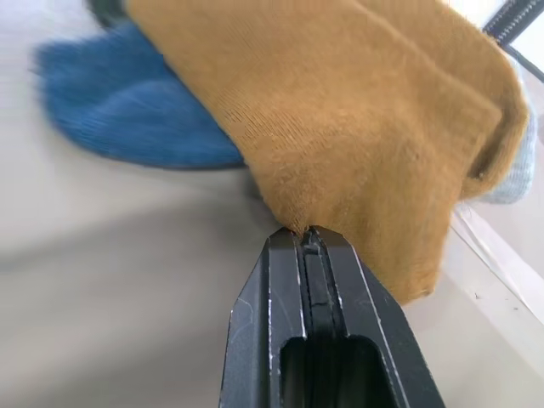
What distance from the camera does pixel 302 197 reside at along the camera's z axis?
0.096m

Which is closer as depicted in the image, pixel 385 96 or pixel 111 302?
pixel 111 302

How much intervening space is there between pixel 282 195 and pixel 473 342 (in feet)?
0.309

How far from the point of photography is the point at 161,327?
0.087 metres

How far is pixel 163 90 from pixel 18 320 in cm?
7.9

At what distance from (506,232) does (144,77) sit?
0.626 feet

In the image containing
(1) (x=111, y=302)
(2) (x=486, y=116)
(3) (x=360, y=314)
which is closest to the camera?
(3) (x=360, y=314)

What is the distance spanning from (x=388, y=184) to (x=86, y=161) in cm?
9.5

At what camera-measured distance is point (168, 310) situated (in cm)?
9.0

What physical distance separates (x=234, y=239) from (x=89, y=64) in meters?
0.078

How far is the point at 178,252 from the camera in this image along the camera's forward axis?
0.326 feet

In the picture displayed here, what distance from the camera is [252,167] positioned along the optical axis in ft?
0.327

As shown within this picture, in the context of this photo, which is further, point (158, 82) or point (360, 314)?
point (158, 82)

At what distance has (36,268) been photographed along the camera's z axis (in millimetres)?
85

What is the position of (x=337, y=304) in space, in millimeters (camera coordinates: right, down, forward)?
(13, 19, 63)

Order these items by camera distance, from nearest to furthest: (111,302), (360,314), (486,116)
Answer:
(360,314) → (111,302) → (486,116)

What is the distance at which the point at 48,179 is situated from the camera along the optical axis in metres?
0.098

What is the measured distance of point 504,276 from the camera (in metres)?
0.155

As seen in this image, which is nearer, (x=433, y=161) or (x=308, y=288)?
(x=308, y=288)

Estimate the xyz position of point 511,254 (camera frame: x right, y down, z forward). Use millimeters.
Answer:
(124, 26, 167)

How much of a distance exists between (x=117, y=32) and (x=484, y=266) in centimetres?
18.3

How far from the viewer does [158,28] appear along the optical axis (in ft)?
0.390

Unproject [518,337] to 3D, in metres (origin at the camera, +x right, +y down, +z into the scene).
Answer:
(0.102, 0.055, 0.134)
